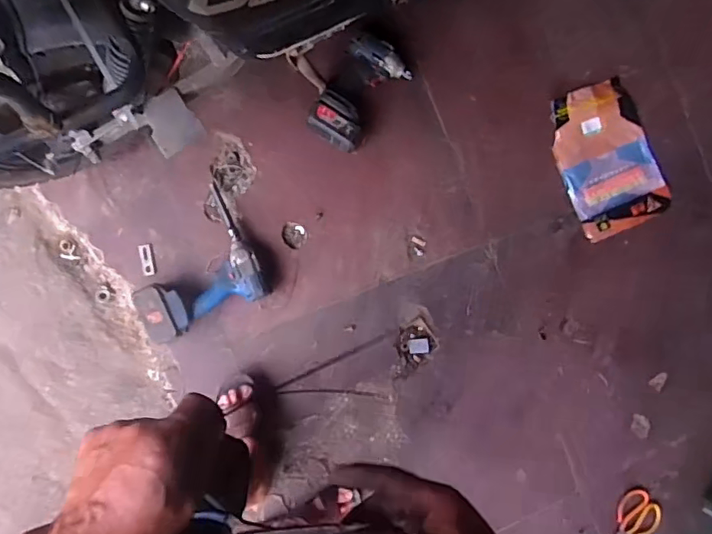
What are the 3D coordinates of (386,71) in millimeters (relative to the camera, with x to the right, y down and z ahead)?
(66, -415, 1131)

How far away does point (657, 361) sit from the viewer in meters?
1.162

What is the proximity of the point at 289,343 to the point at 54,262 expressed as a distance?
499 millimetres

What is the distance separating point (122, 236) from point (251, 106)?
0.370 m

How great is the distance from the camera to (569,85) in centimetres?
118.2

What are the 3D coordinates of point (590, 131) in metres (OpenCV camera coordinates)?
(0.532, -0.308, 1.177)

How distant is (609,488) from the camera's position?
1136 millimetres

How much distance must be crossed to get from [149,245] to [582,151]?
0.963 metres

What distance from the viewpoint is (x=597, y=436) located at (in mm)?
1143

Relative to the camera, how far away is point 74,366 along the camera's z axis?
1.155m

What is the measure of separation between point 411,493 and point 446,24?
108.1cm

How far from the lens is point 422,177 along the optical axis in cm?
115.5

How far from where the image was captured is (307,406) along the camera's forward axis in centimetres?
113.3

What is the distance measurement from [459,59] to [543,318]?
61.3 centimetres

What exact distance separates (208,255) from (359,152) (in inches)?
15.01

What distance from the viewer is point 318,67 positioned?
1.107 metres

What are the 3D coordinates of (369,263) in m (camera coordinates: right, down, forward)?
(0.031, -0.008, 1.157)

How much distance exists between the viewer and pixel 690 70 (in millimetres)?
1199
